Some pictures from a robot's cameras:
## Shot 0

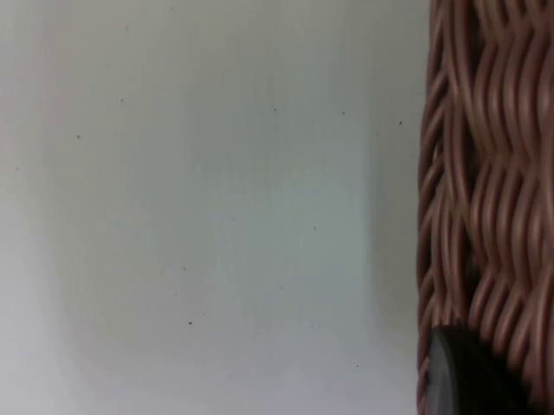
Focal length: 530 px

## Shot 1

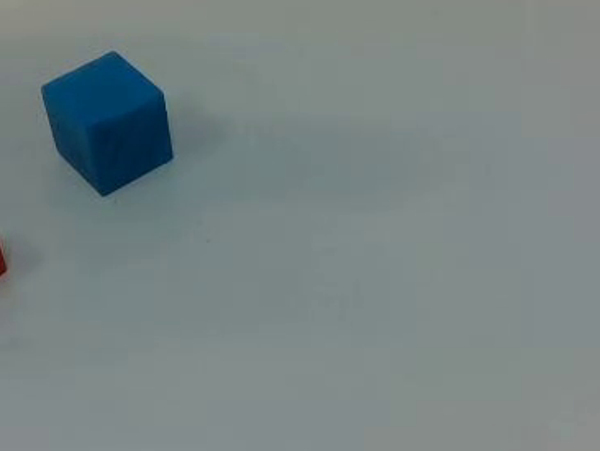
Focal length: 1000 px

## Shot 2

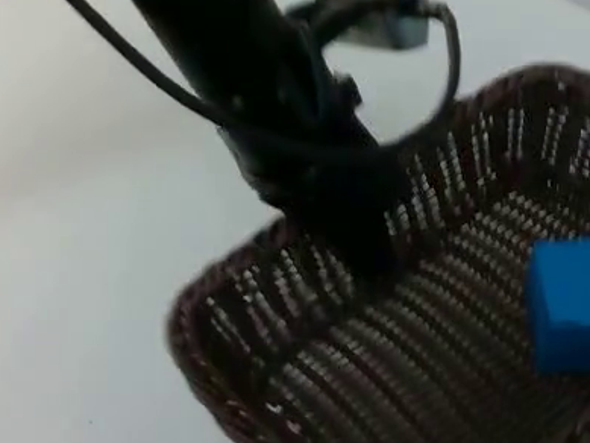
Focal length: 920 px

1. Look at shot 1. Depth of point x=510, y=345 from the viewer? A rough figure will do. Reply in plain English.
Around 0.48 meters.
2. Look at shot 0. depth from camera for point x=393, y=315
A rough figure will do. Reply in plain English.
Point x=393, y=315 sits about 0.28 meters away.
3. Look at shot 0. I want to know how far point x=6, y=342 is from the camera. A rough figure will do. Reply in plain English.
Depth: 0.21 meters.
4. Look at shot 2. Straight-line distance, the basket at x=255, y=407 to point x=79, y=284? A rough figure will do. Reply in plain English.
Estimated: 0.18 meters.
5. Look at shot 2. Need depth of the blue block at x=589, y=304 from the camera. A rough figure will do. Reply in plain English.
That's 0.48 meters.
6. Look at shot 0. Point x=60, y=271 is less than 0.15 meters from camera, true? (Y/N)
N
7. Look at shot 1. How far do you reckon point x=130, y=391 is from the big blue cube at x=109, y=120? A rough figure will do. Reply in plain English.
About 0.15 meters.
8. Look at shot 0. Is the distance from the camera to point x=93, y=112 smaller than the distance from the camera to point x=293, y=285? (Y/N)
Y
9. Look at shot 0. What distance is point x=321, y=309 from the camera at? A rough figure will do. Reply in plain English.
Its depth is about 0.27 meters.
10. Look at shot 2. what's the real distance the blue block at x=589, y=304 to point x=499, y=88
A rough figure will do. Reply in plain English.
They're about 0.16 meters apart.
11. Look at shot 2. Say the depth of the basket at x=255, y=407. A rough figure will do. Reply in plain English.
Its depth is about 0.48 meters.
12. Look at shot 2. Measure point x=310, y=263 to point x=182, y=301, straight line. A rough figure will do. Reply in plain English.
0.08 meters or so.
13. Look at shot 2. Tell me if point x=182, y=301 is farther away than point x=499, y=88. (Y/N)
N
